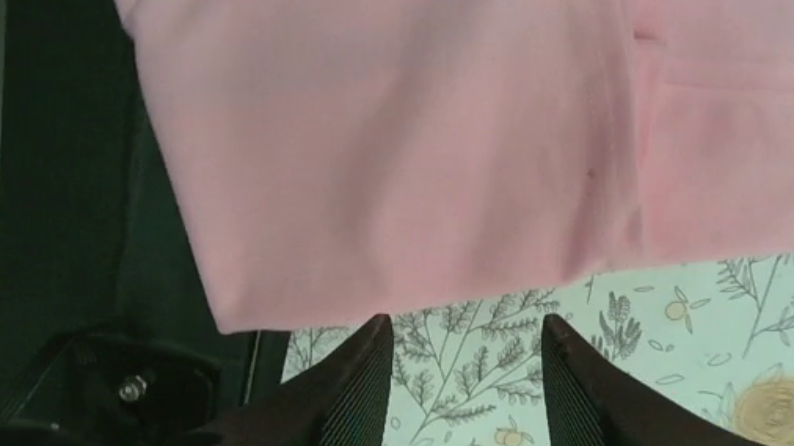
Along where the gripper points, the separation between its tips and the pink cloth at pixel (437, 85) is 12 centimeters.
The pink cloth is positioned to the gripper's left.
